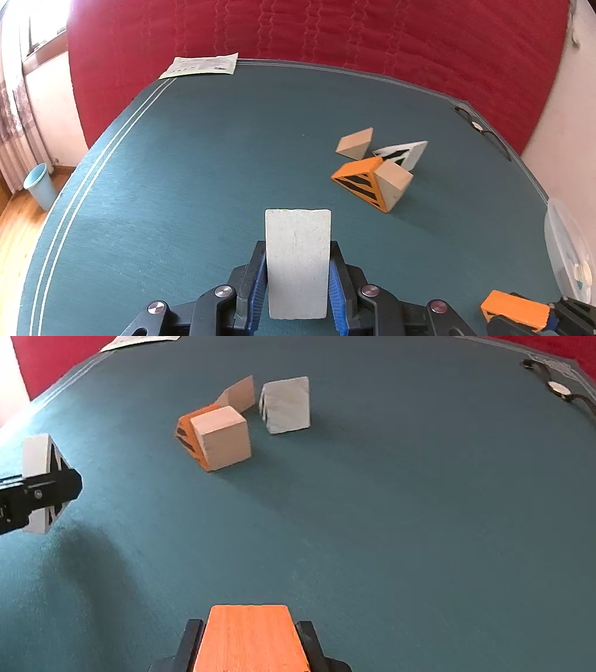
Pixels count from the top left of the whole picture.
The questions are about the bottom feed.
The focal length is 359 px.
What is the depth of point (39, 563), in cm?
19.5
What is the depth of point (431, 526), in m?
0.172
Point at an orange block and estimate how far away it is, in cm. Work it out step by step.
Location: (252, 658)
Opposite edges: (197, 658), (306, 657)
Span in the image = √((306 - 197)² + (658 - 657)²) = 109 px
Physical span ≈ 2.9 cm
Distance = focal length × physical span / span in the image = 359 × 2.9 / 109 = 9.6 cm
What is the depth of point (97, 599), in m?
0.172
